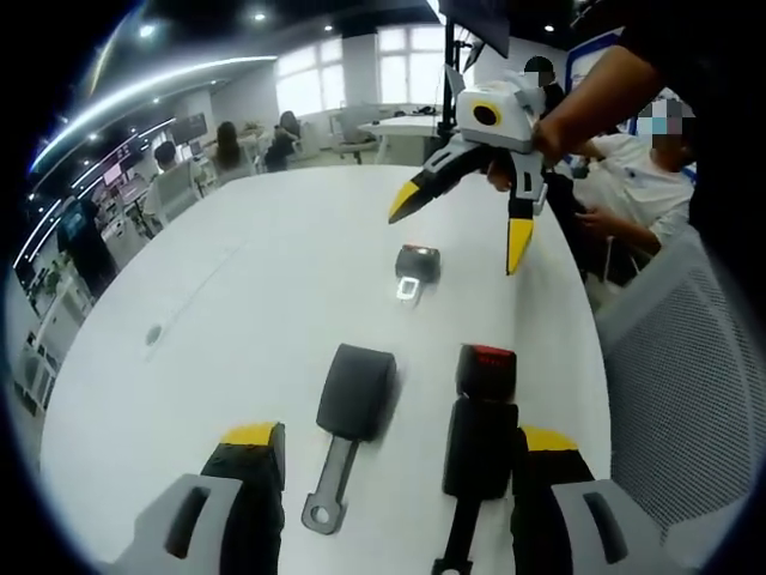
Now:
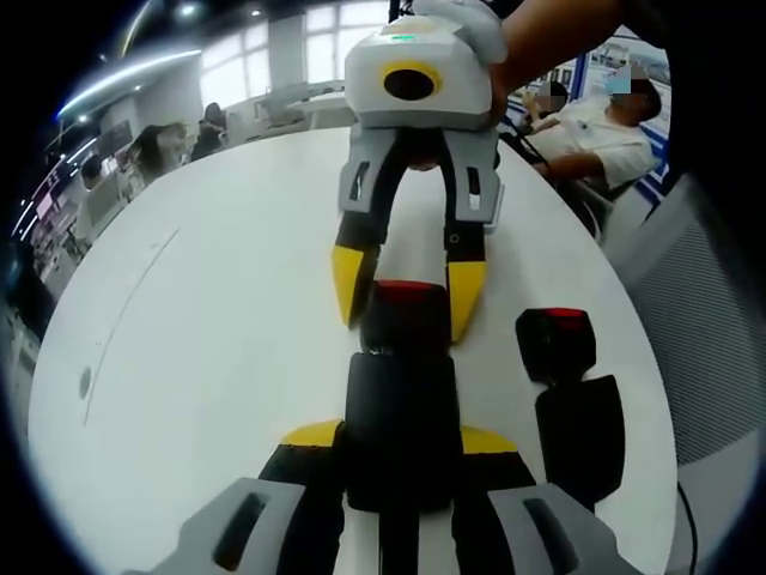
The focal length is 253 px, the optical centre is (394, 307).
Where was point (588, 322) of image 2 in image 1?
[513, 362]
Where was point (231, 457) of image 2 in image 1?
[256, 394]
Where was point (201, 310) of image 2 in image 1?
[260, 306]
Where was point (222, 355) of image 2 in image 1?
[268, 336]
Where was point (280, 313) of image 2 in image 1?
[310, 318]
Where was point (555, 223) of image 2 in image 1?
[550, 277]
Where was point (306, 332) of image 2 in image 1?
[323, 333]
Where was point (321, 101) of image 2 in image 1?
[390, 126]
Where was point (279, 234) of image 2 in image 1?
[322, 263]
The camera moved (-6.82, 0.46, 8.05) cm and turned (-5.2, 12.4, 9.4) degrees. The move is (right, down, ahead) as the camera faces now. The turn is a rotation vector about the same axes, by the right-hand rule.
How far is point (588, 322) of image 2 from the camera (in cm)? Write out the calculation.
Same point in image 1: (513, 362)
Lens distortion: too large to triangulate
Estimated depth ≈ 13.5 cm
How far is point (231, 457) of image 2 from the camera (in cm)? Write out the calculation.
Same point in image 1: (256, 394)
Lens distortion: too large to triangulate
Estimated depth ≈ 10.5 cm
